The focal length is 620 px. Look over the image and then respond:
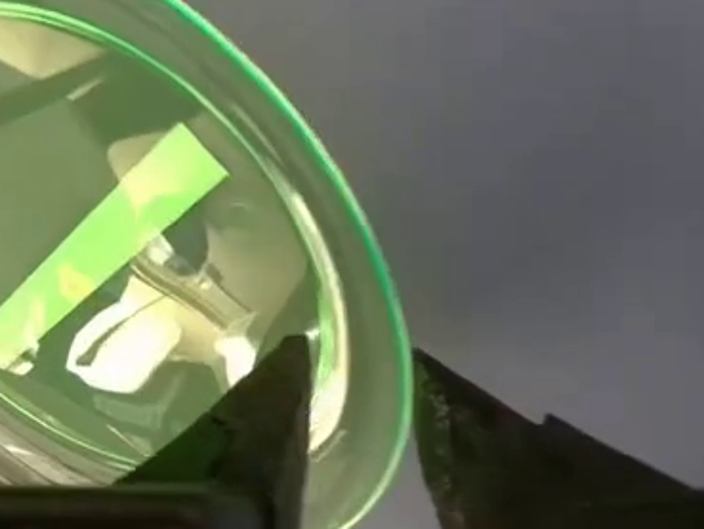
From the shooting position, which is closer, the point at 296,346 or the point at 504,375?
the point at 296,346

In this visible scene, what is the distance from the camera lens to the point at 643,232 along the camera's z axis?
0.340 ft

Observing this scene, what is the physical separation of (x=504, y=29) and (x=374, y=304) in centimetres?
5.6

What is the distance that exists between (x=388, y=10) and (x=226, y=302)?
6.9 cm

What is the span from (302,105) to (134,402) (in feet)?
0.321

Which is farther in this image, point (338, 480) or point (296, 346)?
point (338, 480)

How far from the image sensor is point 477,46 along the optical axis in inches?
3.68

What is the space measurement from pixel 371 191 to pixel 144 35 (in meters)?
0.048

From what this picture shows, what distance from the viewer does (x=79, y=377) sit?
0.527ft

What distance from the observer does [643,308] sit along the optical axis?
11.2cm

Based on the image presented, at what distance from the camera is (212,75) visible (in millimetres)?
105

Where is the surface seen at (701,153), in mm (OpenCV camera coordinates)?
(50, -16, 94)

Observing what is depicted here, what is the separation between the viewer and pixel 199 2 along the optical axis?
98mm

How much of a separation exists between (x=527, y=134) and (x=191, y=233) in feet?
0.219

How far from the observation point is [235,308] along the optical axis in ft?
0.433

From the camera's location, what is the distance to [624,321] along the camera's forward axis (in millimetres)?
114

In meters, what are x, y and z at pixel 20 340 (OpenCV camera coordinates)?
(-0.090, 0.021, 0.159)

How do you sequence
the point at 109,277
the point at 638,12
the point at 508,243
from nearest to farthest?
the point at 638,12 < the point at 508,243 < the point at 109,277

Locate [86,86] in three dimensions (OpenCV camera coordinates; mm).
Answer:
(-50, -34, 112)

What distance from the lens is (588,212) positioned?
10.4 cm

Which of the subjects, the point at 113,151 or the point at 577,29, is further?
the point at 113,151

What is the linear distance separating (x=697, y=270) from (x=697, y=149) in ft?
0.069

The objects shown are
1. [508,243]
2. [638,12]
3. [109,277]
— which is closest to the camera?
[638,12]
